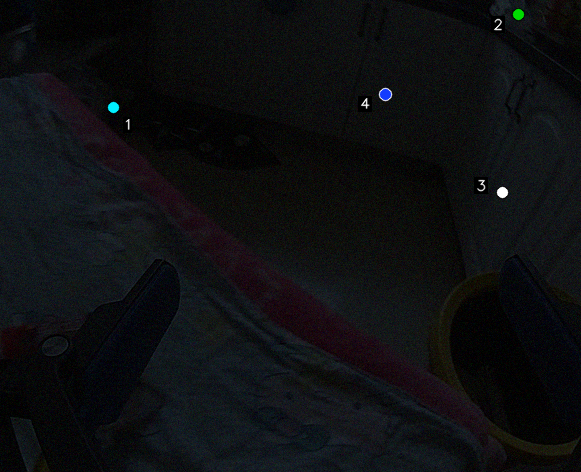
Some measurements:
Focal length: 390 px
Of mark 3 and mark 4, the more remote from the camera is mark 4.
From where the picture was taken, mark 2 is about 1075mm away.
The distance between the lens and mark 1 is 1224mm.
